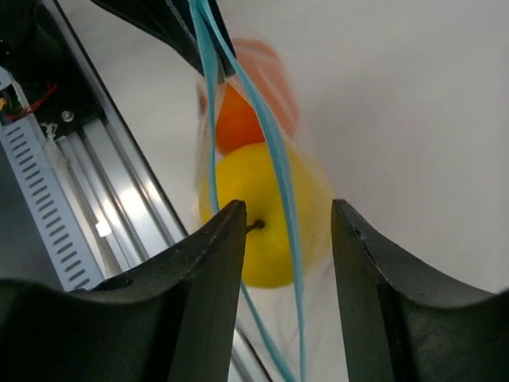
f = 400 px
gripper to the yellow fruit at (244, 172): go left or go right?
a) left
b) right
a
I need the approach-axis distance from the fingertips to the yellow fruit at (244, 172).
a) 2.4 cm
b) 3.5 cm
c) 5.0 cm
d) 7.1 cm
b
